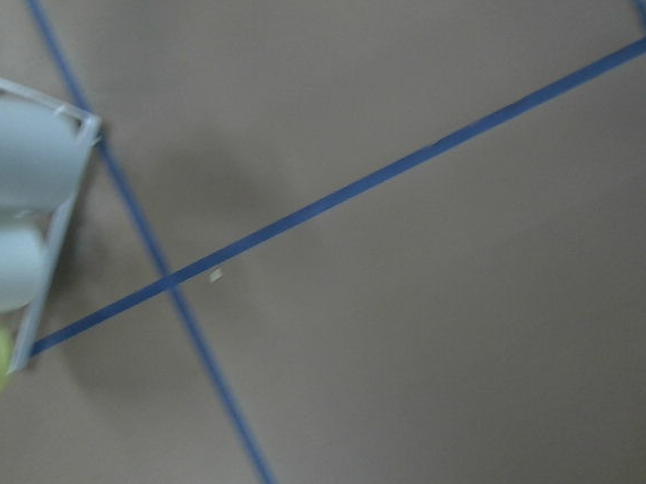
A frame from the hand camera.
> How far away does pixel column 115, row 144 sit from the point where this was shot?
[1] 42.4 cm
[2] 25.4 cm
1
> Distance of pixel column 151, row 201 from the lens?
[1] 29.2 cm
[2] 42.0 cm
2
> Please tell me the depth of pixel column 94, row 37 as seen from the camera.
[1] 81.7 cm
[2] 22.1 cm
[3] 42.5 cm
3
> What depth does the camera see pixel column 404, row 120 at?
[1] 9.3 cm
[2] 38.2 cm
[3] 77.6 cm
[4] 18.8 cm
2
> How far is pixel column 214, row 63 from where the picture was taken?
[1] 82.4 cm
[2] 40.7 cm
2
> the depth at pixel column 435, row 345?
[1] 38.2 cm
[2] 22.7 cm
1
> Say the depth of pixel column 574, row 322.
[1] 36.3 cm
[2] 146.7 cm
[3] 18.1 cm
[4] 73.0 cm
1
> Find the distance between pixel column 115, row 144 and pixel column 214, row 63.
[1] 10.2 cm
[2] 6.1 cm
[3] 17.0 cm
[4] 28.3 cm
1
